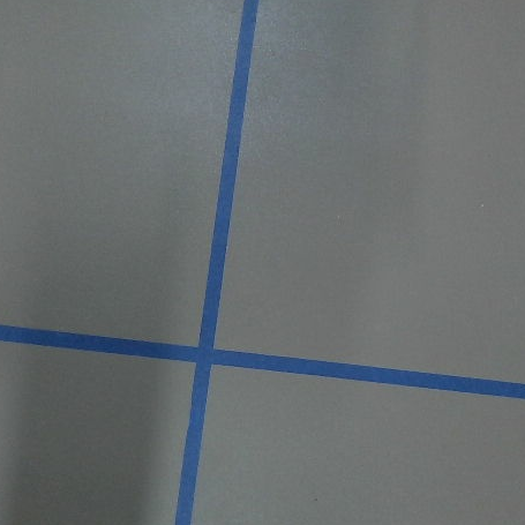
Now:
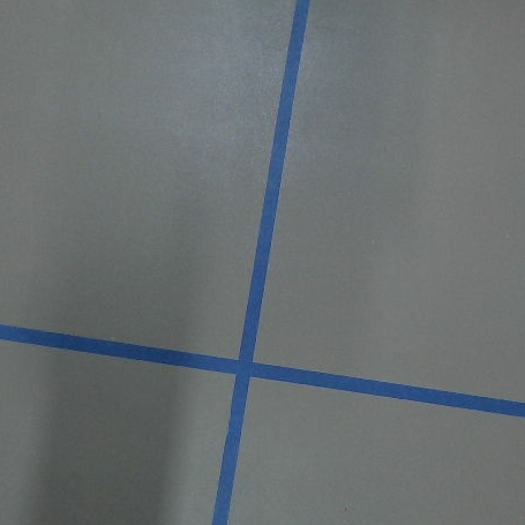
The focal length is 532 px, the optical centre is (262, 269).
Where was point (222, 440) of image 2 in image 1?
[183, 432]
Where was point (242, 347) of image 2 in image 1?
[202, 334]
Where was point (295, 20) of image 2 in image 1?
out of view
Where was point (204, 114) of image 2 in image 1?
[153, 84]
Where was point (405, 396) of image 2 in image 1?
[377, 378]
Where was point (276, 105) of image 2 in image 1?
[231, 72]
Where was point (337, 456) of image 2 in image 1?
[306, 444]
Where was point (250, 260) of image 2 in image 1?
[208, 240]
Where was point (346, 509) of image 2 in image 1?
[317, 499]
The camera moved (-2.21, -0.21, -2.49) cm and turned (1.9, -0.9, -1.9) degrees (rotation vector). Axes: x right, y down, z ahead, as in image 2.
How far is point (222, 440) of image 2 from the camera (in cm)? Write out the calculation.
Match in image 1: (183, 432)
Lens distortion: small
Corrected for the turn = (183, 432) rotated by (-1.9, 0.9, 1.9) degrees = (185, 448)
Shift in x = 185 - 222 = -37 px
Pixels from centre = 185 - 262 = -77 px
Depth = (focal length * move right - pixels from centre * move ahead) / shift = (532 * (-2.21) - (-77) * (-2.49)) / (-37) = (-1175.72 - 191.73) / (-37) = -1367.45 / (-37) = 37.0 cm
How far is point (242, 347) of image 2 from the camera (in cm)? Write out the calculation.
Match in image 1: (202, 334)
Lens distortion: small
Corrected for the turn = (202, 334) rotated by (-1.9, 0.9, 1.9) degrees = (208, 350)
Shift in x = 208 - 242 = -34 px
Pixels from centre = 208 - 262 = -54 px
Depth = (focal length * move right - pixels from centre * move ahead) / shift = (532 * (-2.21) - (-54) * (-2.49)) / (-34) = (-1175.72 - 134.46) / (-34) = -1310.18 / (-34) = 38.5 cm
